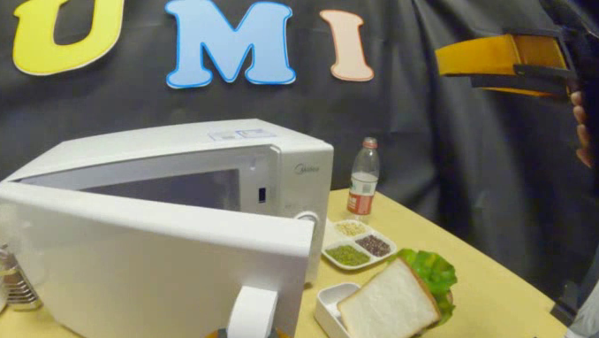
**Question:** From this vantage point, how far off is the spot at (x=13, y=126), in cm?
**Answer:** 40.3

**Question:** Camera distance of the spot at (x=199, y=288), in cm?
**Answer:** 14.2

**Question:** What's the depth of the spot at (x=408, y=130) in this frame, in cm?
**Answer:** 100.6

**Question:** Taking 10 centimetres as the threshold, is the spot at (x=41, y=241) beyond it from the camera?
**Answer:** yes

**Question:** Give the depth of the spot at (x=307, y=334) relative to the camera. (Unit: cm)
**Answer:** 34.2

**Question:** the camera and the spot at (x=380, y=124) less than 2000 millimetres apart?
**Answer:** yes

